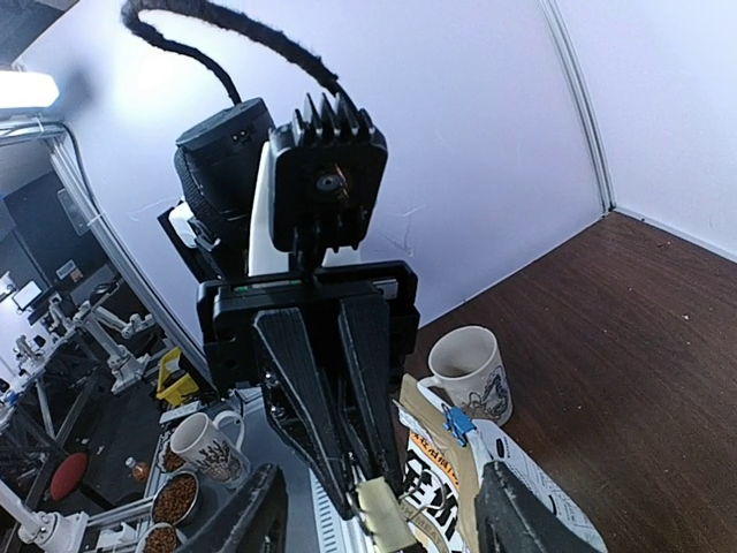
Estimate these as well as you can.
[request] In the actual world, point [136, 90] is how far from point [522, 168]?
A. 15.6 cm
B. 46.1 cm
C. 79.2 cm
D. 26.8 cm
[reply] C.
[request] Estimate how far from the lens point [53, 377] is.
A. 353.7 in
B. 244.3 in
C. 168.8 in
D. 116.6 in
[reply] D.
